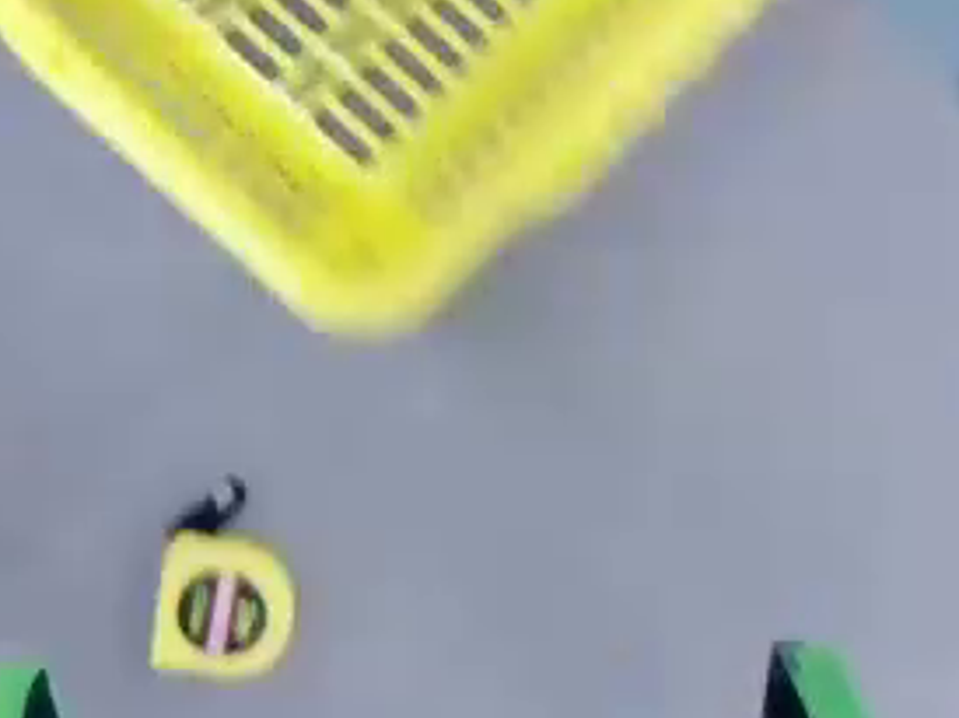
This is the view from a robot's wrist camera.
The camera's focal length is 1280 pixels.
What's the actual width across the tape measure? Around 2.3 inches.
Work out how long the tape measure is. Around 3.6 inches.
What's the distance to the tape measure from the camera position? Around 21.9 inches.
